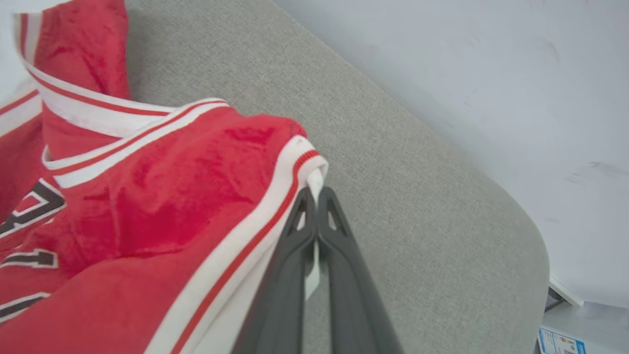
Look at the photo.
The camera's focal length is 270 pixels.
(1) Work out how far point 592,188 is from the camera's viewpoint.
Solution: Estimated at 39.0 centimeters.
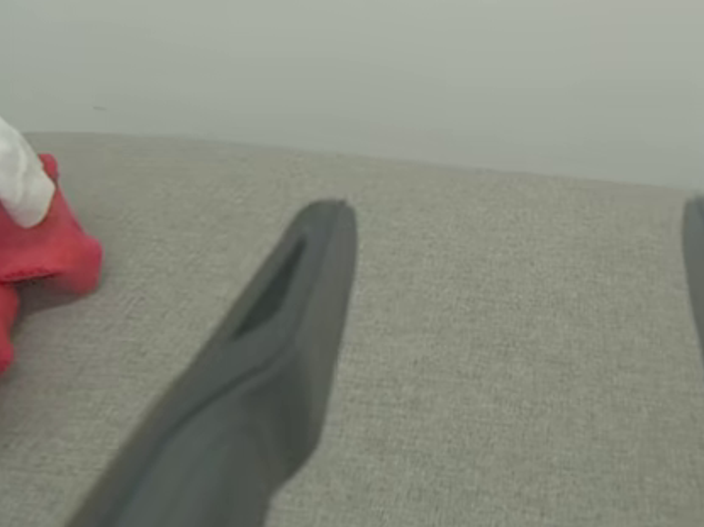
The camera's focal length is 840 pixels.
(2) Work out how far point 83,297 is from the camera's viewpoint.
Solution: Estimated at 37.8 centimeters.
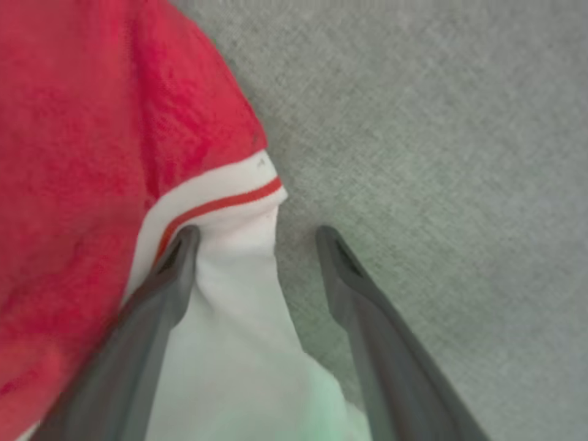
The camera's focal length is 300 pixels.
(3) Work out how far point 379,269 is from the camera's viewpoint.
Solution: Estimated at 10.8 centimeters.
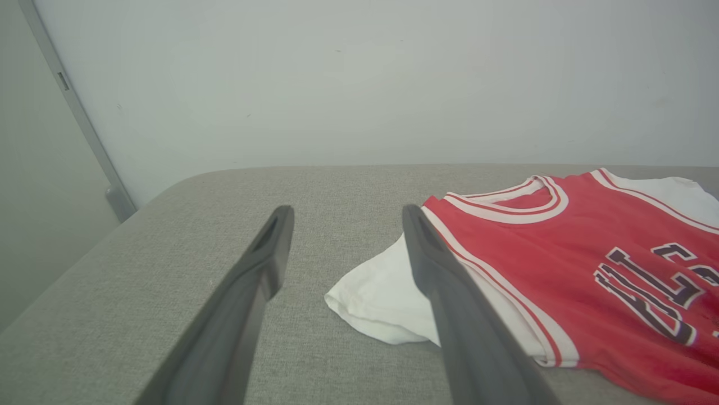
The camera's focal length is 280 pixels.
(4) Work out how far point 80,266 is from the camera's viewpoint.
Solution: Estimated at 29.6 centimeters.
